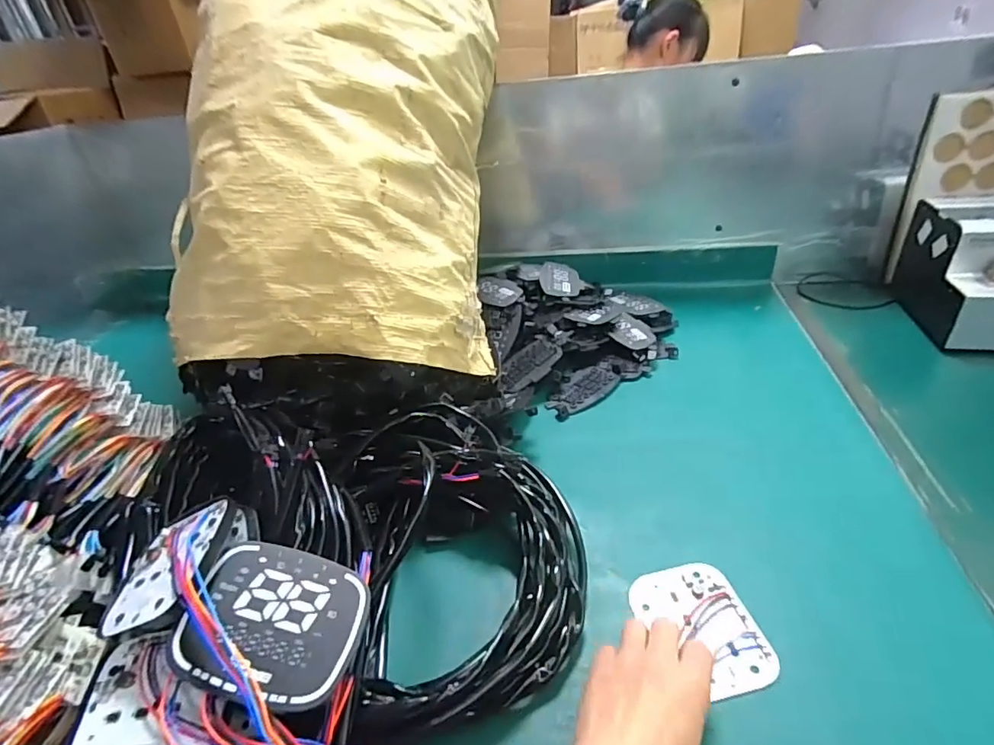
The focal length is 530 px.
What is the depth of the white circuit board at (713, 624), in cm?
41.2
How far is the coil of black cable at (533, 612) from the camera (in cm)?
44.9
